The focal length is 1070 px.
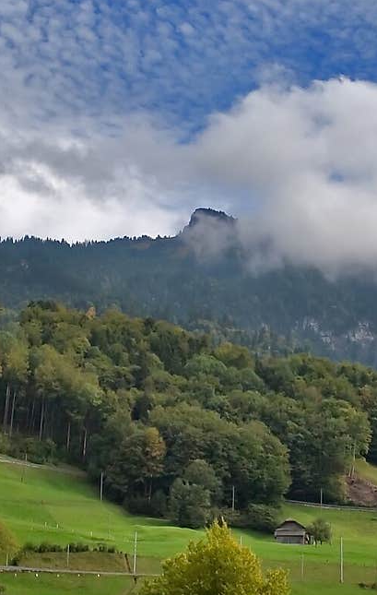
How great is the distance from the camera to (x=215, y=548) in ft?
157

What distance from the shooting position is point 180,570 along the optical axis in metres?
48.1

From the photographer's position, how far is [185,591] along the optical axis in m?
47.0

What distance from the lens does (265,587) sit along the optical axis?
4801 cm
